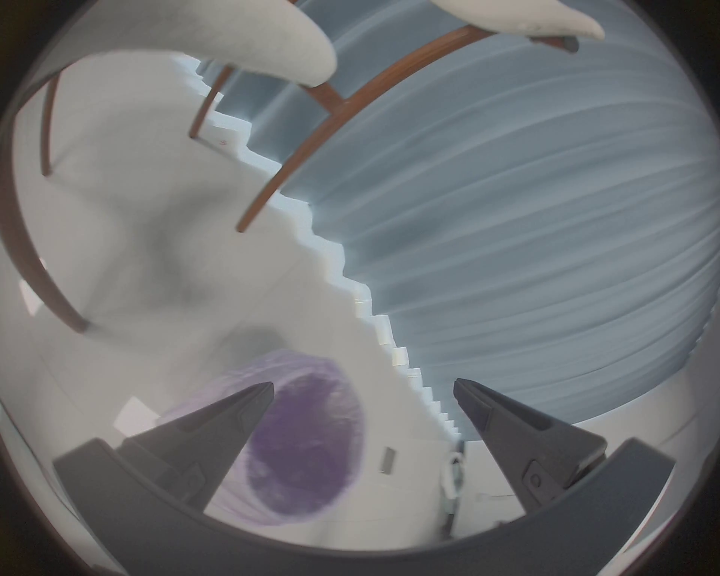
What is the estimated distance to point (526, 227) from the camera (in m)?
0.472

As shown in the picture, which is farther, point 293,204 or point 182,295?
point 293,204

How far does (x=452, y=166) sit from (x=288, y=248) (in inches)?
20.63

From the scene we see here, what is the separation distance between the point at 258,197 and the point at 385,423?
92.2 cm

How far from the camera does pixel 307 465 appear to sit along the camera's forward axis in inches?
9.07

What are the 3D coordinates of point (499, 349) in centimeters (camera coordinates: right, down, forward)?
(62.4, 26.8, 73.8)

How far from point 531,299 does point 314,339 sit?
78.8 cm

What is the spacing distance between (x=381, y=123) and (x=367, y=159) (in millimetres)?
126

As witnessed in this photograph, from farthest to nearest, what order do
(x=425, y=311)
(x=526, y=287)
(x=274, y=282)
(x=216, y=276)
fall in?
(x=425, y=311)
(x=526, y=287)
(x=274, y=282)
(x=216, y=276)

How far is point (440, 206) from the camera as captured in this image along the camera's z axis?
54.7 centimetres

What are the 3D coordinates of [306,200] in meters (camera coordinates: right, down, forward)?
(-0.189, -0.315, 0.638)

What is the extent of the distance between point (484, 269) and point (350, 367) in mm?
575

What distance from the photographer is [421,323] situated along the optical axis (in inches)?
32.72

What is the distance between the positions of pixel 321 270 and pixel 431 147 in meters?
0.514

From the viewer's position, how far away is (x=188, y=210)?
0.347m

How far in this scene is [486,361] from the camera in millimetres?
846

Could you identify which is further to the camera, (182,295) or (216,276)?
(216,276)

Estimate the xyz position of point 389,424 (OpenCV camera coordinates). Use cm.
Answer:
(12.6, 59.5, 75.1)

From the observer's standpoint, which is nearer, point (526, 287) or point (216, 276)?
point (216, 276)

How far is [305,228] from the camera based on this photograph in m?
0.666

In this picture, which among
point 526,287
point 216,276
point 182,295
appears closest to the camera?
point 182,295

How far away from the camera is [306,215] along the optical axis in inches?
26.23

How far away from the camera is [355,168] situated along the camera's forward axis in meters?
0.540
